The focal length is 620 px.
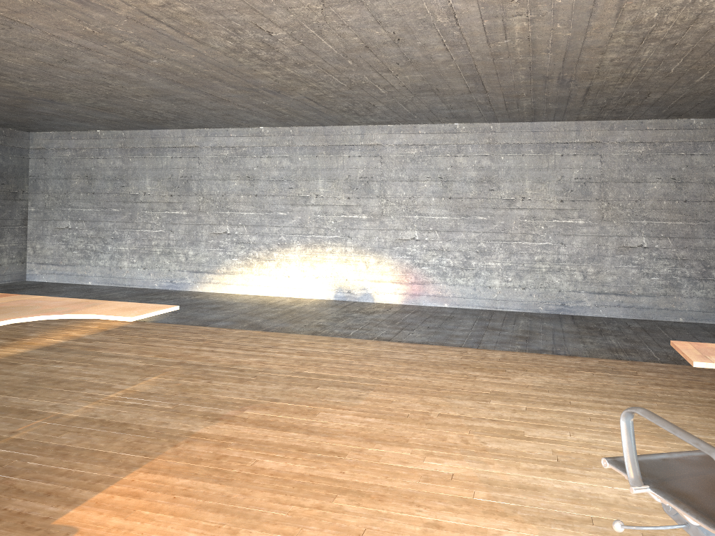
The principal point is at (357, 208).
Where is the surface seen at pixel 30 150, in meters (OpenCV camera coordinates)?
(-5.72, -1.01, 10.77)

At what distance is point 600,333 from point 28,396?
5682 millimetres

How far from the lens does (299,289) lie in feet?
30.6

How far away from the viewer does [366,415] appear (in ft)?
12.2

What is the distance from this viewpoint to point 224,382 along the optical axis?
437 cm

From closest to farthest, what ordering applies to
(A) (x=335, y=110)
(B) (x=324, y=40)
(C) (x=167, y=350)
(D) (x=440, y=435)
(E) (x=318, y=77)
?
(D) (x=440, y=435)
(B) (x=324, y=40)
(C) (x=167, y=350)
(E) (x=318, y=77)
(A) (x=335, y=110)

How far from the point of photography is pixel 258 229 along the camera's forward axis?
9535 millimetres

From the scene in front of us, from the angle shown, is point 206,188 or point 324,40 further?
point 206,188

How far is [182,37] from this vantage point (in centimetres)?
464

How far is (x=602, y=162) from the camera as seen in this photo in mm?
8153

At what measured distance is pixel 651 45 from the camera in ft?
15.1

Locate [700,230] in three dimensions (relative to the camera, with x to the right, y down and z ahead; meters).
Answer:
(4.35, 0.29, 7.82)

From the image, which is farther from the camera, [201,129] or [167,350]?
[201,129]

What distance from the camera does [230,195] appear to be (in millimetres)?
9676

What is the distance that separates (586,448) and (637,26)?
2.74m

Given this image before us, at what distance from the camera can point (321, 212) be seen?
9.25m

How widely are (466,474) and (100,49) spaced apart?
4238 millimetres

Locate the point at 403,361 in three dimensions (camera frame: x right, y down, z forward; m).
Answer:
(0.38, 1.27, 5.08)

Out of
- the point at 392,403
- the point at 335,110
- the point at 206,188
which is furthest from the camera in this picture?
the point at 206,188

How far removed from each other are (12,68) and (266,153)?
4156 mm

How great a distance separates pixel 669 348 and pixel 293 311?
4375 mm

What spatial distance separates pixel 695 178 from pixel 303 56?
5545 mm

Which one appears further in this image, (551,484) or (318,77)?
(318,77)
